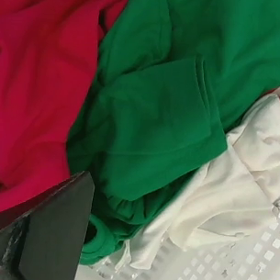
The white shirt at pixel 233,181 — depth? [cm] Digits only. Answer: 24.5
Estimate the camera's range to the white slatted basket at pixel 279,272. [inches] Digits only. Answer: 9.3
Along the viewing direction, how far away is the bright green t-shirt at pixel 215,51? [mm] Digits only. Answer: 210
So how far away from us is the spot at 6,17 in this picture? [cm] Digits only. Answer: 20.6
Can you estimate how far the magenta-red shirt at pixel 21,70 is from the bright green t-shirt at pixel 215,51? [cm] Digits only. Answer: 11.2
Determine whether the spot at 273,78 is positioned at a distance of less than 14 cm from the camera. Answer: No
